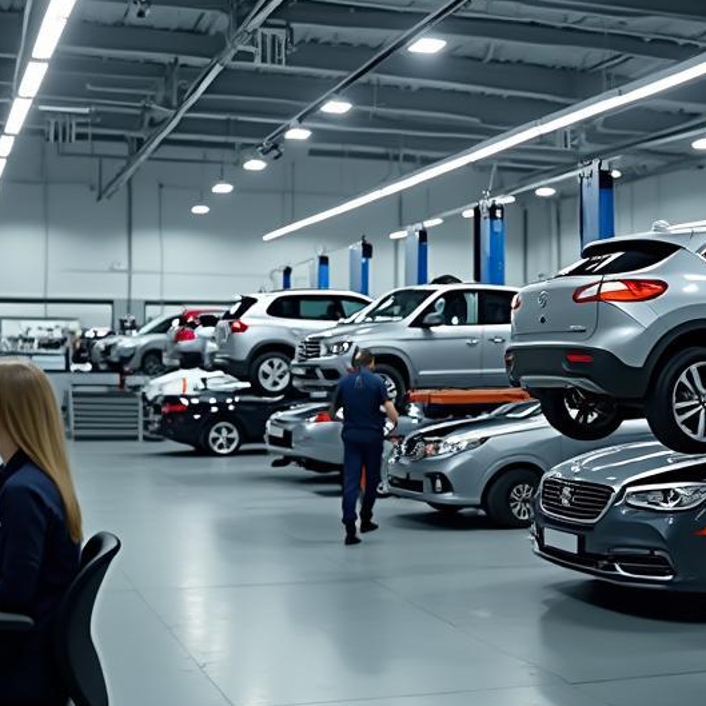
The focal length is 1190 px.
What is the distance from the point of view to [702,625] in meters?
6.63

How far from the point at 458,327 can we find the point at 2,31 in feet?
25.6

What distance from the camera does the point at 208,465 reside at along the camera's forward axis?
54.9 feet

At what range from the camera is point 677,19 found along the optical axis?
1629 centimetres

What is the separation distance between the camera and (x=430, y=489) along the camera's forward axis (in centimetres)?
1027

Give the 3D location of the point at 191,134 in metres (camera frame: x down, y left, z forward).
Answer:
(-4.47, 3.30, 24.19)

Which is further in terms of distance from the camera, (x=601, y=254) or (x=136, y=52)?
(x=136, y=52)

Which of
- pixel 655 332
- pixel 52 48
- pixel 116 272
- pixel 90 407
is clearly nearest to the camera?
pixel 655 332

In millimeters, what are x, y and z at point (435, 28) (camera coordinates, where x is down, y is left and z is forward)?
(-4134, -1054, 15118)

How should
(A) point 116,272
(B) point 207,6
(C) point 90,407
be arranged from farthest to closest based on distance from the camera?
1. (A) point 116,272
2. (C) point 90,407
3. (B) point 207,6

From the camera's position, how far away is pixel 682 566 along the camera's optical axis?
649cm

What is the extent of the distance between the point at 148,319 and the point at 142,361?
5.16 metres

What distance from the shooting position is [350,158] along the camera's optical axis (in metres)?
28.7

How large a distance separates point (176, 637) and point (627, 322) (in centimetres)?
305

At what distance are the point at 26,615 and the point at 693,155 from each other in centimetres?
2386

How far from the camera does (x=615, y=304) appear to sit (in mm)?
6802

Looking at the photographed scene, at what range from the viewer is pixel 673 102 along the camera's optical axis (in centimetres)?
2059

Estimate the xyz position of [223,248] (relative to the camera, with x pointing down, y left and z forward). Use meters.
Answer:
(-2.49, 3.09, 28.30)

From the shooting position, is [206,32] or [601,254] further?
[206,32]

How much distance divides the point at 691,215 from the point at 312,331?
12304 millimetres

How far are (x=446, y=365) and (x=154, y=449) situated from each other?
7.45 metres

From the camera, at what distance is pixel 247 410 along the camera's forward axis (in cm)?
1739
